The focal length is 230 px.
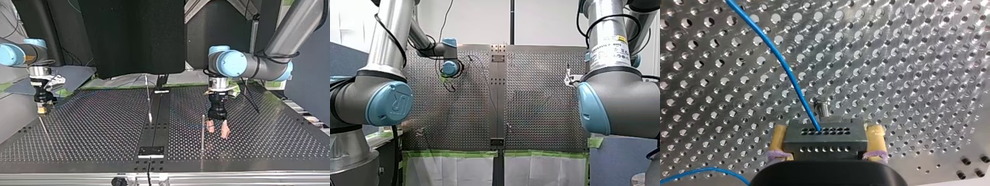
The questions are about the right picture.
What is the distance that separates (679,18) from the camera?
8.35 inches

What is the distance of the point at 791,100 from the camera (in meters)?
0.266

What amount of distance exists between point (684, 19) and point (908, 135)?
0.931 ft

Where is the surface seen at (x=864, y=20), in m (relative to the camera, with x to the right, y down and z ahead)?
(0.038, -0.078, 0.231)

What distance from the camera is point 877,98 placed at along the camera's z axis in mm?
277

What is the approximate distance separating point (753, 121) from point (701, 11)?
0.408ft

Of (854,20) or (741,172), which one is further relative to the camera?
(741,172)

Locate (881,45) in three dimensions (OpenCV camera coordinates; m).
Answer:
(0.058, -0.057, 0.245)

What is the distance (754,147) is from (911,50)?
0.710 feet

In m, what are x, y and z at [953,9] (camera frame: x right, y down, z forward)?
(0.127, -0.091, 0.234)

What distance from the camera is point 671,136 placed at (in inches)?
10.67

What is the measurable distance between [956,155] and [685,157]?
364mm

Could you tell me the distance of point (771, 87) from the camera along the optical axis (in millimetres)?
255

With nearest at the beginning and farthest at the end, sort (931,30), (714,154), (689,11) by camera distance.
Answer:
(689,11) < (931,30) < (714,154)

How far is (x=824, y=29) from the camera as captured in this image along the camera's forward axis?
23.1cm

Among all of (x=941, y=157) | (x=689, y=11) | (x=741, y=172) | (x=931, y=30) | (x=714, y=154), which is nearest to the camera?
(x=689, y=11)

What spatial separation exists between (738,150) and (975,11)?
12.07 inches

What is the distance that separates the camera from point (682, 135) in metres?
0.272

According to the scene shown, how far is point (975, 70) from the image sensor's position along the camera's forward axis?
272mm

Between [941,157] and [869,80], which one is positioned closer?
[869,80]

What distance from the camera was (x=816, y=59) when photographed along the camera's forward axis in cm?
24.5
